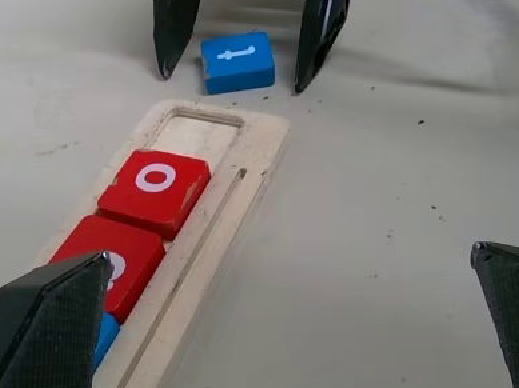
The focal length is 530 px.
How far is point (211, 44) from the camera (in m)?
0.238
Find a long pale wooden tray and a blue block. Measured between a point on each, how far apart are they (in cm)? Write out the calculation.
Long pale wooden tray: at (242, 143), depth ≈ 20.4 cm
Blue block: at (239, 62), depth ≈ 22.9 cm
Offset across the image ≈ 4.0 cm
Depth offset = 22.9 - 20.4 = 2.5 cm
Straight-line distance = √(offset across the image² + depth offset²) = √(4.0² + 2.5²) = 4.7 cm
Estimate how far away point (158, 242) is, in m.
0.168
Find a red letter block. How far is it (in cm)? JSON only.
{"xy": [154, 195], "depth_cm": 18.2}
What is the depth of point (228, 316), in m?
0.157
